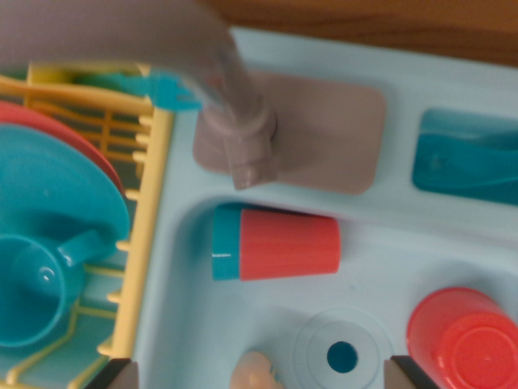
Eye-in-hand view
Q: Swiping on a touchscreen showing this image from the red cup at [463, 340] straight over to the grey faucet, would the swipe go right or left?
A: left
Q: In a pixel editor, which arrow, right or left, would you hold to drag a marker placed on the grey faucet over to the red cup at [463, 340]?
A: right
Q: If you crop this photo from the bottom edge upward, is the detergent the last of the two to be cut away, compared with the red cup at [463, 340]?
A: yes
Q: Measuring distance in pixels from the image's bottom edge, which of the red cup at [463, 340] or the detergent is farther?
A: the detergent
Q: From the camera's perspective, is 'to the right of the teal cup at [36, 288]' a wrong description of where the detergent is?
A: no
